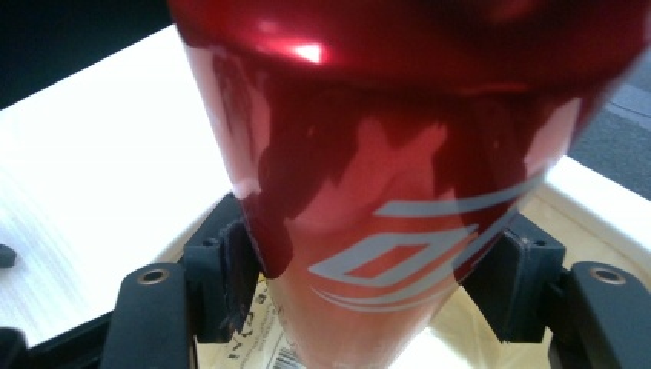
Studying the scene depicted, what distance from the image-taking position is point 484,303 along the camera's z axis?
0.08m

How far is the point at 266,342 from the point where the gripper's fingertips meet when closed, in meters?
0.16

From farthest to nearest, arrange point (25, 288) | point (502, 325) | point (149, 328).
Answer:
1. point (25, 288)
2. point (502, 325)
3. point (149, 328)

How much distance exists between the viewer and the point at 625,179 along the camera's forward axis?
1084mm

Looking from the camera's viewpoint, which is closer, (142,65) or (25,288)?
(25,288)

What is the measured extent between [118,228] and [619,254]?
16.39 inches

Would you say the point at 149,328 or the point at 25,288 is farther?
the point at 25,288

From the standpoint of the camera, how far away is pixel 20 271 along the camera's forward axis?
0.26 meters

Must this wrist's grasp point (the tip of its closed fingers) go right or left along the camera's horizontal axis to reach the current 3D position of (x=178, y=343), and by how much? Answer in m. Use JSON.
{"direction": "left", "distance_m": 0.031}

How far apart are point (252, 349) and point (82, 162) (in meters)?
0.24

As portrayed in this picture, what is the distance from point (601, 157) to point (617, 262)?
1.13 metres

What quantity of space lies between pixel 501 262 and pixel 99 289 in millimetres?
286

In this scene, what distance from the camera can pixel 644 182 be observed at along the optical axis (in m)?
1.08

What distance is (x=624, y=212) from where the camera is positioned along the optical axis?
289mm

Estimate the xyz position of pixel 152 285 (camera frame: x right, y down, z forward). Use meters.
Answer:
(-0.032, 0.019, 0.062)

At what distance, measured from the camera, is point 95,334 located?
2.35 inches

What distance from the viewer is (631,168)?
110.6 centimetres

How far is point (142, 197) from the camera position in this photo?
0.30 m

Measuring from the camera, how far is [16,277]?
26.0 centimetres

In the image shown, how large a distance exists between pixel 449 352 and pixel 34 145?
1.354 feet

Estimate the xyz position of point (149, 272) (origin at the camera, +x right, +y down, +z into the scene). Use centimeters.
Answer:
(-3.4, 1.7, 6.6)

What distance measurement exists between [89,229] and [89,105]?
153mm

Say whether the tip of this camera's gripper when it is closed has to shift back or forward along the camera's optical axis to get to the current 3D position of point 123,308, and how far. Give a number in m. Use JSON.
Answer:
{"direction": "back", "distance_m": 0.056}

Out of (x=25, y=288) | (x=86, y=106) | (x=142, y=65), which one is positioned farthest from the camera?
(x=142, y=65)

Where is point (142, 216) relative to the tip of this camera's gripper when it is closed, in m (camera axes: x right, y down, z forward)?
(-0.167, 0.018, 0.175)

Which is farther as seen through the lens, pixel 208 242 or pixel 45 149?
pixel 45 149

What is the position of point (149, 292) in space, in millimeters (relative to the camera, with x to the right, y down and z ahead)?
(-32, 19, 60)
